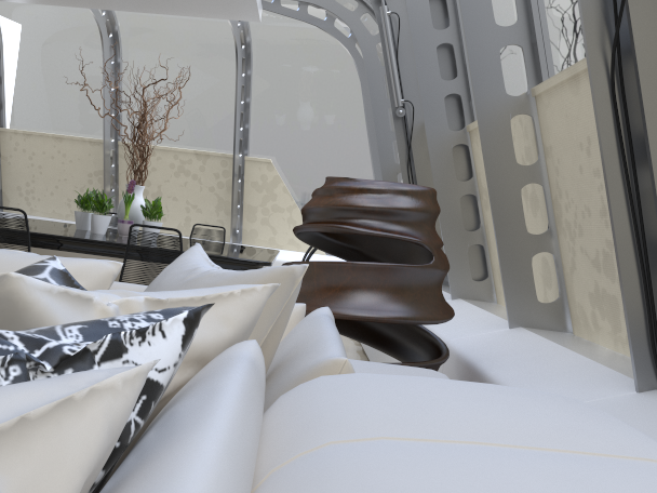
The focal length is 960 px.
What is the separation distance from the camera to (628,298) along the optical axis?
254cm

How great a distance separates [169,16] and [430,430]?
9885 millimetres

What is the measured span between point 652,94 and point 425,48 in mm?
3238

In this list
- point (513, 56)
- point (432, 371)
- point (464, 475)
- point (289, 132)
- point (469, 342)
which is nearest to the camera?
point (464, 475)

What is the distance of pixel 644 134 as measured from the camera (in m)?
2.47

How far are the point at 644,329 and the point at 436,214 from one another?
0.98m

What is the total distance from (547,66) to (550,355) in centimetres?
132

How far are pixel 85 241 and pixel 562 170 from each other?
376 centimetres

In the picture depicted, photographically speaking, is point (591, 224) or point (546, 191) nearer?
point (591, 224)

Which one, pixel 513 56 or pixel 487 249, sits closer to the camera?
pixel 513 56

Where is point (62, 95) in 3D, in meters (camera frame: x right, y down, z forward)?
(-3.11, -1.76, 11.15)

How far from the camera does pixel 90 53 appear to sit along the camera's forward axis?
10922 mm

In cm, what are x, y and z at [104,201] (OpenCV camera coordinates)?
(-181, -36, 772)

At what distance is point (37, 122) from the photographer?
11.3 m

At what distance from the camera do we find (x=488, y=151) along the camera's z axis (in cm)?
406

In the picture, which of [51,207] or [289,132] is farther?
[51,207]

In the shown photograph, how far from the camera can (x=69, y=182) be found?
1135 centimetres

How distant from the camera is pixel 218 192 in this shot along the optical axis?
1093 centimetres

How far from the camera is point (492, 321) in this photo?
4.41 m

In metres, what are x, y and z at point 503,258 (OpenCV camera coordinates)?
(0.74, 0.05, 4.07)

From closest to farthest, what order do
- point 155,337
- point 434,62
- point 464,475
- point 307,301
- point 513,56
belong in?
point 464,475 < point 155,337 < point 307,301 < point 513,56 < point 434,62

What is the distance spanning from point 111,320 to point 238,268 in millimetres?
5541

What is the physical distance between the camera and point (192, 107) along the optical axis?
1080cm
